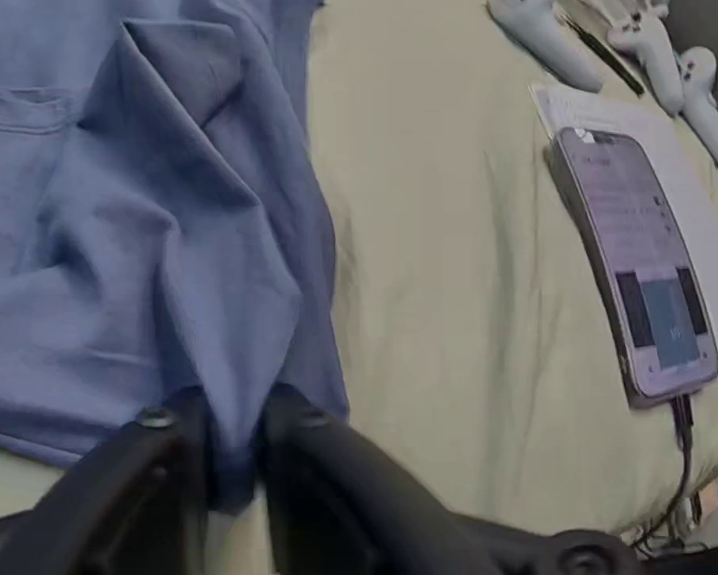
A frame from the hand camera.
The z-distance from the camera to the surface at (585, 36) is 377 millimeters.
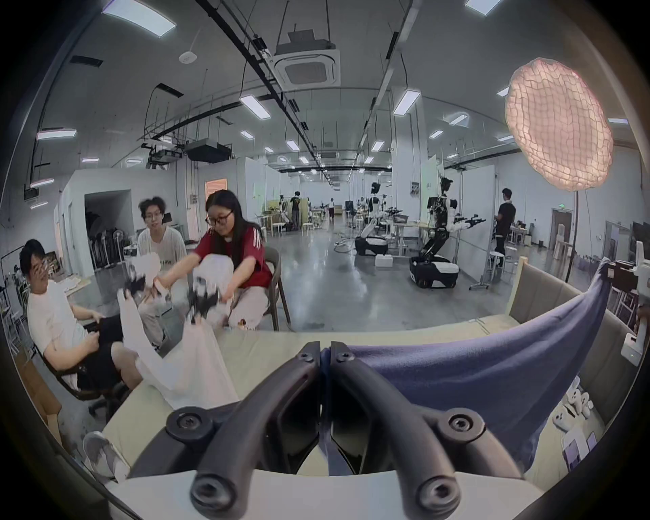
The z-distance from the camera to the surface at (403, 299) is 2204 millimeters.
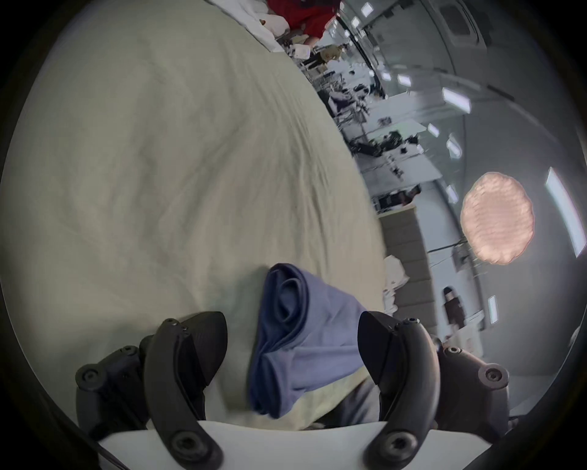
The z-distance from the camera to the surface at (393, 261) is 1024 millimeters.
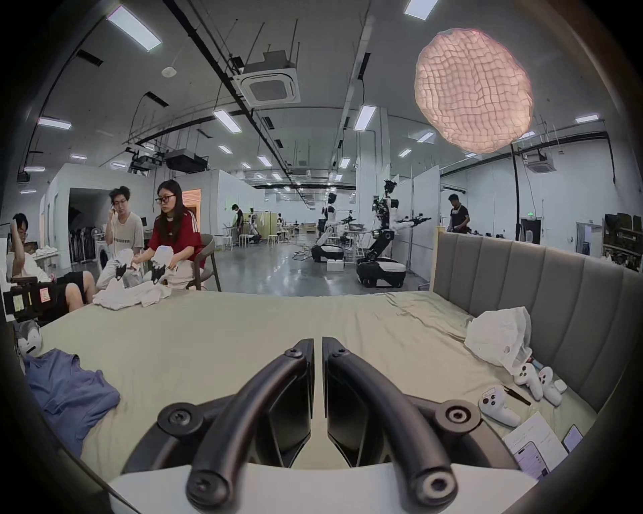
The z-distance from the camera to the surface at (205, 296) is 883 millimeters.
